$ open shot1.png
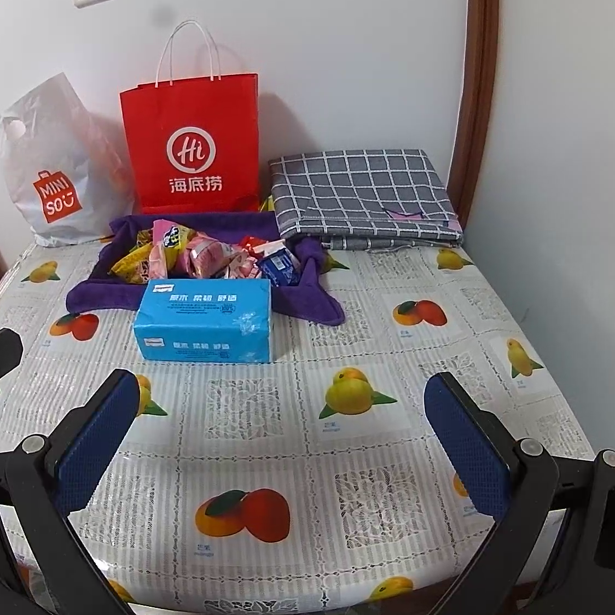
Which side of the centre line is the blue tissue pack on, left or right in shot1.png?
Left.

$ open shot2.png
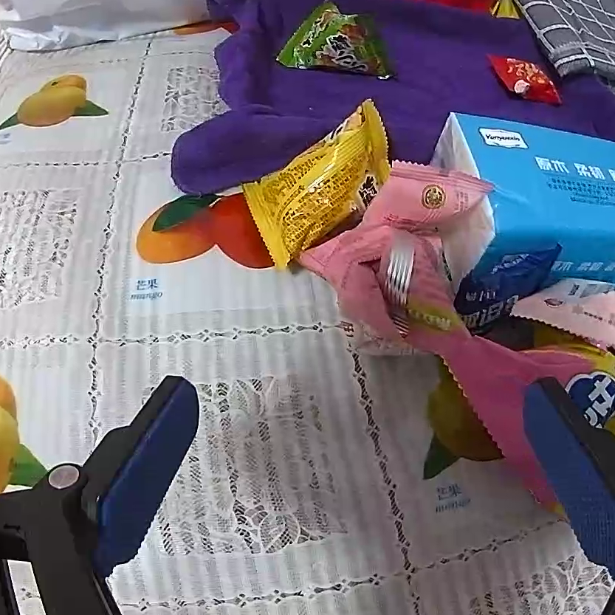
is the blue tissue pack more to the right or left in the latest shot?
Right.

